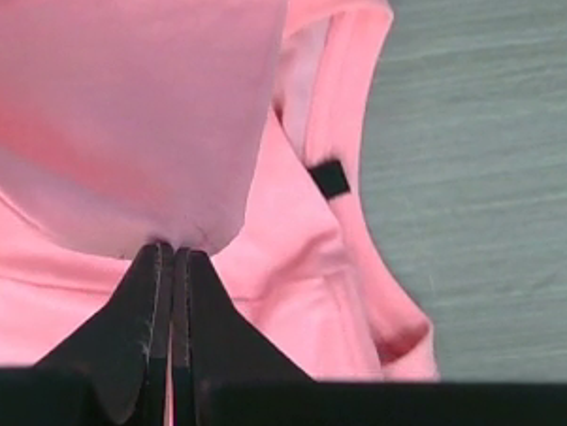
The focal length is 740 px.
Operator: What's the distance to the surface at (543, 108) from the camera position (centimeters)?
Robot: 30.8 centimeters
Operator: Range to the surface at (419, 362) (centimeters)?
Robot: 31.9 centimeters
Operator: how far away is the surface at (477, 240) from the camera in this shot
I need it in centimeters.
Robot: 31.9 centimeters
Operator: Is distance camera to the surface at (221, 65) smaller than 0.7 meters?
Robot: Yes
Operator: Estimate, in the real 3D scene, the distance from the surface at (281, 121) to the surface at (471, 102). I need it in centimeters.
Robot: 7.6 centimeters
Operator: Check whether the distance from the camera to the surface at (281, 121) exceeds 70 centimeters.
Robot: No
